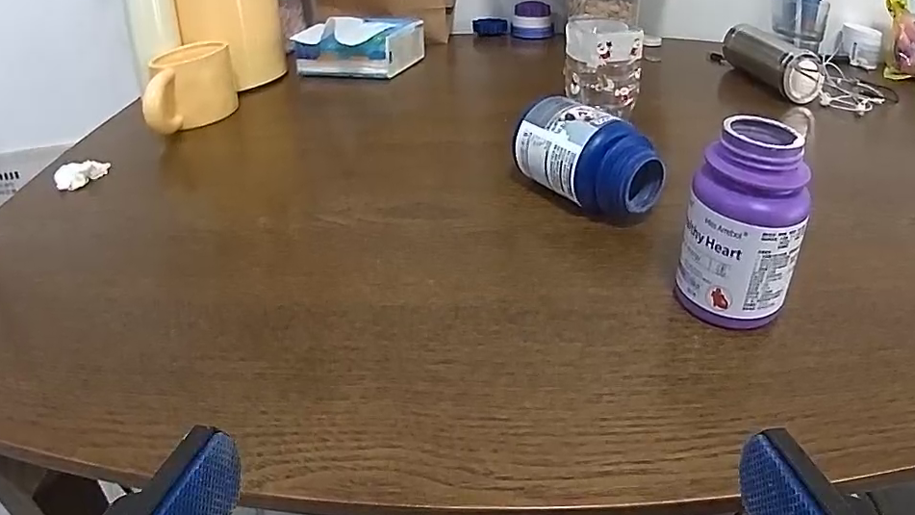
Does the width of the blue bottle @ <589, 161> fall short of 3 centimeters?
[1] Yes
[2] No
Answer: [2]
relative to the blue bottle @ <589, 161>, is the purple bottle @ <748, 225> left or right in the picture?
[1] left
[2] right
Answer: [2]
